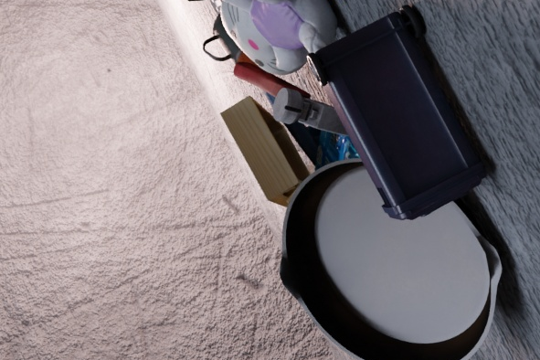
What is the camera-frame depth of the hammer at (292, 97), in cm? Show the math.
Edges: (233, 73), (345, 135)
Actual size across the view ~ 15.6 cm
Size in pixels = sqrt((345 - 233)**2 + (135 - 73)**2) = 128 px
Focal length ~ 840 px
Depth = focal length * actual size / size in pixels = 840 * 15.6 / 128 = 102.4 cm
